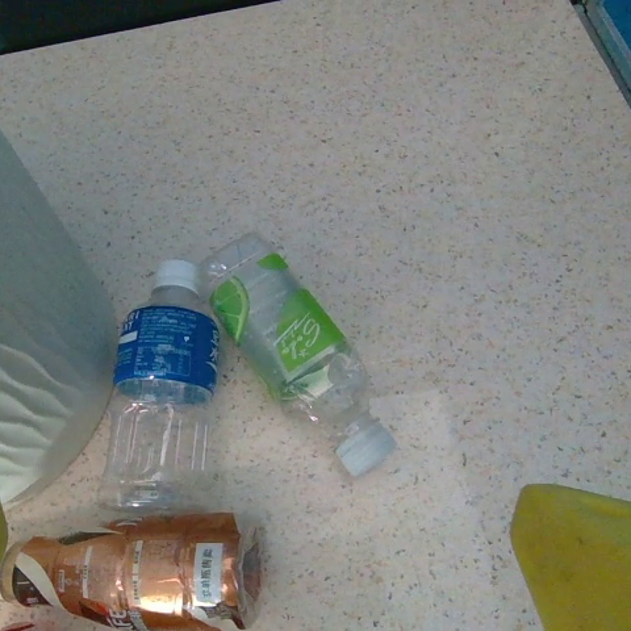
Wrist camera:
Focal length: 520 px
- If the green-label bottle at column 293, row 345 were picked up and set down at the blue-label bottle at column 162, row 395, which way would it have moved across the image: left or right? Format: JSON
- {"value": "left"}
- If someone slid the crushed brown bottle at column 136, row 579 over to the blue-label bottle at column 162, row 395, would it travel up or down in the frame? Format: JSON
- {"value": "up"}
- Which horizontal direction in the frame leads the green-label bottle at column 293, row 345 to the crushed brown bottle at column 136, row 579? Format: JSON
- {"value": "left"}
